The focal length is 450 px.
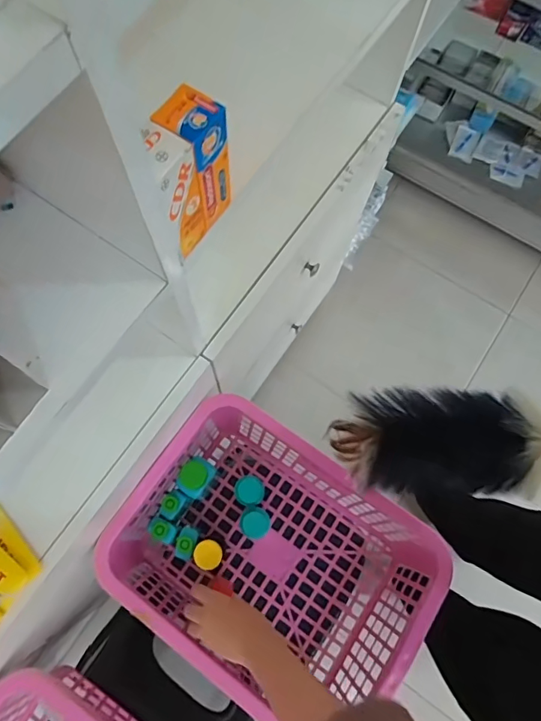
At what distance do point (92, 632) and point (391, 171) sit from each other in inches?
59.40

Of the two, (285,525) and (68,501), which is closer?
(68,501)

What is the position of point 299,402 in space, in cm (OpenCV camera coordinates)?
(8.3, 12.6, 134.6)

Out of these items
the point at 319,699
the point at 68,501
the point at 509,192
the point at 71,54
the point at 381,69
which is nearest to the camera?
the point at 71,54

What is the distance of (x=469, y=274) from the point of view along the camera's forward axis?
141.3 centimetres

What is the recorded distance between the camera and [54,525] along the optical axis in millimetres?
521

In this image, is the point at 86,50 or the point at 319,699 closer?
the point at 86,50

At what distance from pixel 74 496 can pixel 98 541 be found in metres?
0.11

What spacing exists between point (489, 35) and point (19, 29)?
160.2cm

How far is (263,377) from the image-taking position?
3.819 ft

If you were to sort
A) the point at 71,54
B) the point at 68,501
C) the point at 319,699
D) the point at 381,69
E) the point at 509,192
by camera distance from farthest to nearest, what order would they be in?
the point at 509,192, the point at 381,69, the point at 68,501, the point at 319,699, the point at 71,54

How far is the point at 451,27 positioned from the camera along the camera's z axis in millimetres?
1328

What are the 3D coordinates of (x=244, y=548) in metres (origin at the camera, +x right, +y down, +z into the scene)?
(-0.045, 0.307, 0.737)

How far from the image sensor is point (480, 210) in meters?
1.40

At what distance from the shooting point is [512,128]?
135.5 cm

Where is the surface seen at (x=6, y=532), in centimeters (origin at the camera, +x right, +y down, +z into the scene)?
(-30.6, 20.0, 50.8)

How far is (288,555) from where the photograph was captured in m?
0.74

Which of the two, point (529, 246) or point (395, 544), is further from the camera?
point (529, 246)

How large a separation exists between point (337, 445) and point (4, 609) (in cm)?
40.4

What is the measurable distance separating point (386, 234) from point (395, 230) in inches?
1.32

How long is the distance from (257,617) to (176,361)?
1.074 ft

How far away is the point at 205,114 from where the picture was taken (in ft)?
0.99

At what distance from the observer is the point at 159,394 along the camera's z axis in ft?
1.89
